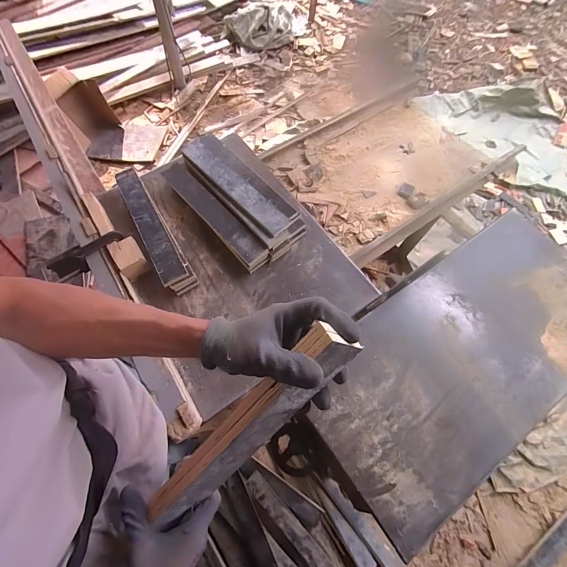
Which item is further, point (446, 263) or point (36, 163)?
point (36, 163)

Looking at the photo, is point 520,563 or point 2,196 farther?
point 2,196

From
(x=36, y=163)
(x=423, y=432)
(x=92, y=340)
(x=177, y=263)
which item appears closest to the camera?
(x=92, y=340)

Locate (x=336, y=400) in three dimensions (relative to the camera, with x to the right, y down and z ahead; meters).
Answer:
(0.114, 0.256, 0.674)

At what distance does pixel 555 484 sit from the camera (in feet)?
4.185

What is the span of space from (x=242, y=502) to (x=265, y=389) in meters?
1.132

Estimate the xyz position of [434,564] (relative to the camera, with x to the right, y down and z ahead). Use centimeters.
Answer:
(57.1, 106.5, 120.6)

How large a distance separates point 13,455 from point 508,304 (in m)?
0.955

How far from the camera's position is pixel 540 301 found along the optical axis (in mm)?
788

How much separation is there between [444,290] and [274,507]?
105.1 centimetres

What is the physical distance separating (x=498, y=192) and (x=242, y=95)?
6.312 ft

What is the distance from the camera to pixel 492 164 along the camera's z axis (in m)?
1.017

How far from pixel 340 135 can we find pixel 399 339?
79.9 centimetres

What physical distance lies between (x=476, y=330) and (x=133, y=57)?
282.5cm

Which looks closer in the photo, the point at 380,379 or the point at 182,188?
the point at 380,379

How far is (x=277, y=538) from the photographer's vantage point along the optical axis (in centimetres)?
114.9

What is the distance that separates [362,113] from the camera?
1.157 m

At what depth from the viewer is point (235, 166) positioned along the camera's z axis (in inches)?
34.45

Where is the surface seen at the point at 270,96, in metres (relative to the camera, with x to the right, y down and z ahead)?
(-0.108, -1.474, 2.292)

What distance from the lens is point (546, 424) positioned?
4.378 feet

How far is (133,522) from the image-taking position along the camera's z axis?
0.352m

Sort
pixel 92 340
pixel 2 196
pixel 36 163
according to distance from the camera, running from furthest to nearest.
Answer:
pixel 2 196 > pixel 36 163 > pixel 92 340

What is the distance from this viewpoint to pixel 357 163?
42.41 inches
